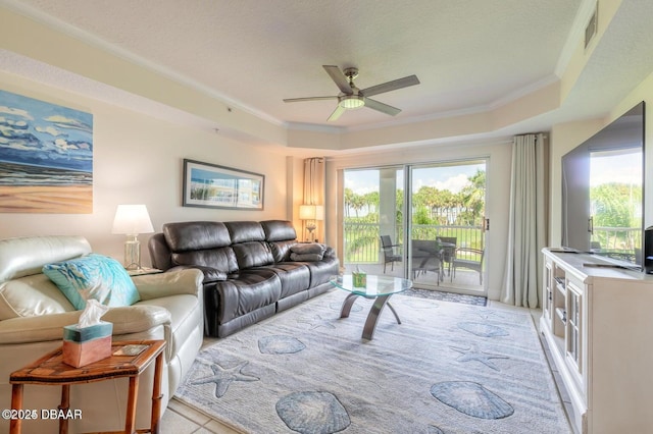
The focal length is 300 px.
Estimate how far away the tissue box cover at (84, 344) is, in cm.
119.1
